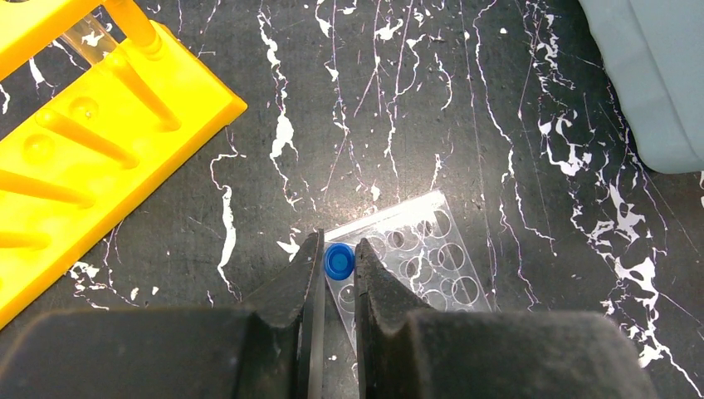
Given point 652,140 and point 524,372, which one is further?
point 652,140

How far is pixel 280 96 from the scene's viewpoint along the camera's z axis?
23.0cm

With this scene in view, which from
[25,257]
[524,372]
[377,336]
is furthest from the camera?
[25,257]

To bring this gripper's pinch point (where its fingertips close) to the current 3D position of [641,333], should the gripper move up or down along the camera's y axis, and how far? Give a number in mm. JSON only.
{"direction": "down", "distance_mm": 65}

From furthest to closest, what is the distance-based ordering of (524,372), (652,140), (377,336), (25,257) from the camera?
(652,140) → (25,257) → (377,336) → (524,372)

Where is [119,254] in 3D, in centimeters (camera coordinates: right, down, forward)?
(-13.3, 3.0, 21.0)

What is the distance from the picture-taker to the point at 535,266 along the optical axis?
226 millimetres

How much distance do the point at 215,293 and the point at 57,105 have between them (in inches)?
5.50

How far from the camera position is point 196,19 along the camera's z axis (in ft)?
0.76

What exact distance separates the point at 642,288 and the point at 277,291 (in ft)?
0.83

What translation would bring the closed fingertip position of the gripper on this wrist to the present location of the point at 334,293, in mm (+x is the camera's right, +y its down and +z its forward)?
(-4, 36, 64)

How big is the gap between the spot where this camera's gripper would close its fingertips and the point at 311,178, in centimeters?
8.4

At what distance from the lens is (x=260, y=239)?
21.7 centimetres

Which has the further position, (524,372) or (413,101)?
(413,101)

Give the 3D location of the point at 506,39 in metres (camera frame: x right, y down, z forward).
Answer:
(0.112, -0.113, 0.247)

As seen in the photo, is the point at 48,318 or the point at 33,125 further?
the point at 33,125

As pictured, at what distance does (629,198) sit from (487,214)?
0.10 meters

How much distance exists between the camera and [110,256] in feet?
0.69

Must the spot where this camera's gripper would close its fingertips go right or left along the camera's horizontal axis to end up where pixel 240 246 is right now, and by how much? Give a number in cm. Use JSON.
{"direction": "left", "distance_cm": 6.1}

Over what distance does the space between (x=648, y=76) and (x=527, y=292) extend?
0.15 m

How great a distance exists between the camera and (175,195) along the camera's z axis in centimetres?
21.7

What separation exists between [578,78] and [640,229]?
0.359 feet

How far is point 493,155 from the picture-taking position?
0.23m

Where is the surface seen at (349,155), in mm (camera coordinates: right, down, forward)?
(3, -30, 228)

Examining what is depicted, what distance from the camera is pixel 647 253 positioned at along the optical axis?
0.23 meters

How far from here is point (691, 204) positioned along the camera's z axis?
0.24m

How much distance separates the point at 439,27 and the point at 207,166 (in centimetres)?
18.1
